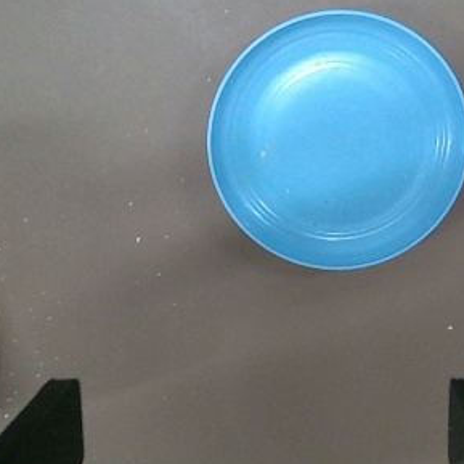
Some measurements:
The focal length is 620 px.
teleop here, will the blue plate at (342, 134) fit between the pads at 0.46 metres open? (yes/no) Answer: yes
